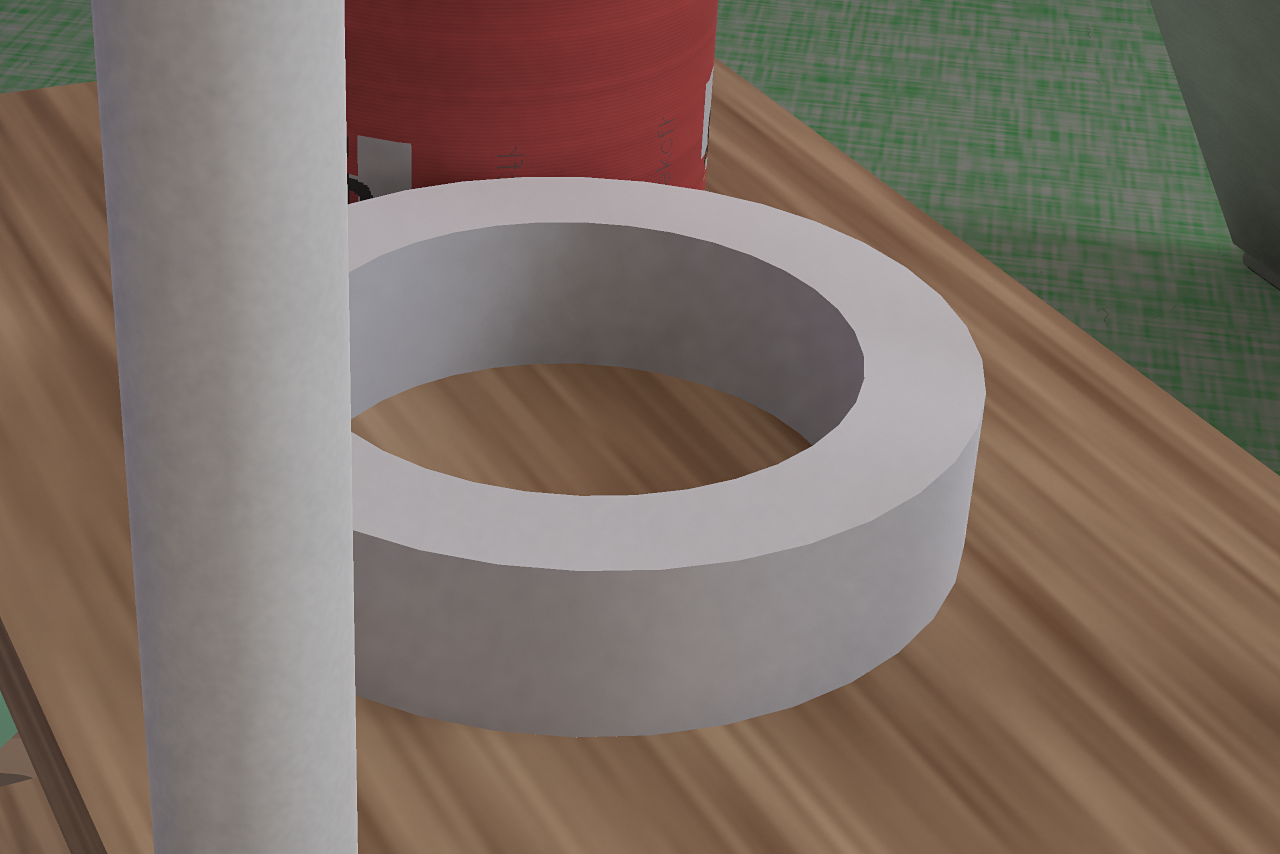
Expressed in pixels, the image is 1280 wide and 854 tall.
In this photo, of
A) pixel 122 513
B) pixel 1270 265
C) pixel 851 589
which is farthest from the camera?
pixel 1270 265

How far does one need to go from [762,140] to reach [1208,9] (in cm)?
31.9

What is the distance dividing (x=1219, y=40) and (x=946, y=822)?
0.496 metres

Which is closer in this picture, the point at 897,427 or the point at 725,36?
the point at 897,427

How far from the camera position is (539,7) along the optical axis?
1.131 feet

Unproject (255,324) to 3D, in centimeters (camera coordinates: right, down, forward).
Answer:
(-2.6, -0.7, 15.8)

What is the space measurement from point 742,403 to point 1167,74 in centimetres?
66.4

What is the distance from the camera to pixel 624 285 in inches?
13.77

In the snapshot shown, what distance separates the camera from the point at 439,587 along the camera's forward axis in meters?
0.270

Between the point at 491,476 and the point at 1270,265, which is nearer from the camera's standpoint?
the point at 491,476

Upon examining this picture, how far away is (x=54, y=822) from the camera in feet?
1.649

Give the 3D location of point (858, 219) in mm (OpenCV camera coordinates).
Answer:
(38, -36, 407)

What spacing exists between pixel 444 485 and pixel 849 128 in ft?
2.099

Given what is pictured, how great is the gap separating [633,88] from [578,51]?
1.3cm

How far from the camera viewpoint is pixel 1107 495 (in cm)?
33.1

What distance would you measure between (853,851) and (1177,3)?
0.516m

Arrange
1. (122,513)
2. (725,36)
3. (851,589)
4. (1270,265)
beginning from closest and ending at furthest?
(851,589) < (122,513) < (1270,265) < (725,36)

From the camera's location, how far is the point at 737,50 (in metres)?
0.964

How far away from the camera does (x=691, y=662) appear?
0.902ft

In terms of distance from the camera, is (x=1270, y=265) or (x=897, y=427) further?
(x=1270, y=265)

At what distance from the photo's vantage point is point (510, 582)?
0.876 feet

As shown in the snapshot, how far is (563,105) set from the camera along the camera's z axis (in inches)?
13.96

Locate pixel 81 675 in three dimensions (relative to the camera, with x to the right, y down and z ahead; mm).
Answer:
(-68, 30, 283)
